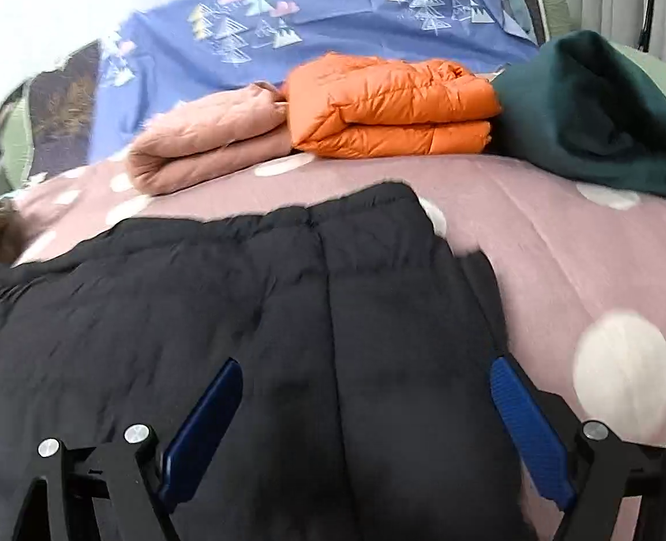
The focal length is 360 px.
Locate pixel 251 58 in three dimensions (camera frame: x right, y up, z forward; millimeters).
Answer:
(-255, 619, 898)

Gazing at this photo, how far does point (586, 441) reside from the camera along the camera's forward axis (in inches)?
2.32

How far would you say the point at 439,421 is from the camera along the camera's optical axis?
0.12 m

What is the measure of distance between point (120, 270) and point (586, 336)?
0.952ft

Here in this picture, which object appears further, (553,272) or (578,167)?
(578,167)

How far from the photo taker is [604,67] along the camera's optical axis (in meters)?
0.20

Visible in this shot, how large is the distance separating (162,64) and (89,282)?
1.03 m

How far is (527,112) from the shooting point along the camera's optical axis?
0.887 ft

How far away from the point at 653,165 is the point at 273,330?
34.2 centimetres

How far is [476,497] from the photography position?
9.4 cm

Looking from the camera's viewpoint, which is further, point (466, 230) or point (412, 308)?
point (466, 230)

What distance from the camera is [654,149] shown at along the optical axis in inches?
8.50

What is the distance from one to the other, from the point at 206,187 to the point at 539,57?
36.6 centimetres

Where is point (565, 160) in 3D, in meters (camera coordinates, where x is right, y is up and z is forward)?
(0.199, 0.096, 0.249)

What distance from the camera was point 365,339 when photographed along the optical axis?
6.04 inches

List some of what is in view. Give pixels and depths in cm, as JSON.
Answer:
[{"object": "dark green garment", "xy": [599, 126], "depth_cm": 21.8}, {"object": "folded orange jacket", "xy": [391, 108], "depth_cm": 31.9}, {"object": "rolled pink quilt", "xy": [206, 149], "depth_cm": 38.7}]

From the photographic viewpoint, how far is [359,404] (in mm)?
131

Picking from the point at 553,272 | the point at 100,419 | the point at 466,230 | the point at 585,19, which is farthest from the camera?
the point at 585,19
